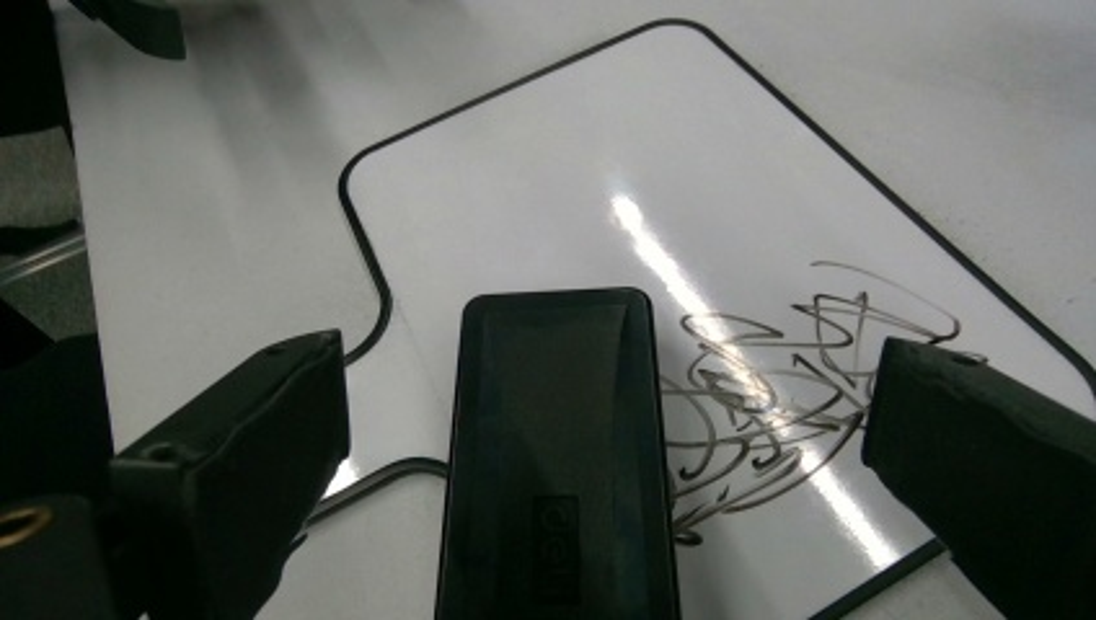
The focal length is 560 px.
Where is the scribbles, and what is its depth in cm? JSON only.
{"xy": [776, 388], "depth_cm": 15.5}
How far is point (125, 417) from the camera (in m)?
0.179
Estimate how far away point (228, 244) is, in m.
0.209
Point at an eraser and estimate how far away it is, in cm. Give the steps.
Position in the image: (557, 437)
Edges: (451, 453), (665, 453)
Span in the image = 665 − 451 = 214 px
True span ≈ 4.8 cm
Distance from the camera = focal length × true span ÷ span in the image = 560 × 4.8 ÷ 214 = 12.6 cm
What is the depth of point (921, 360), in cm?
7.8
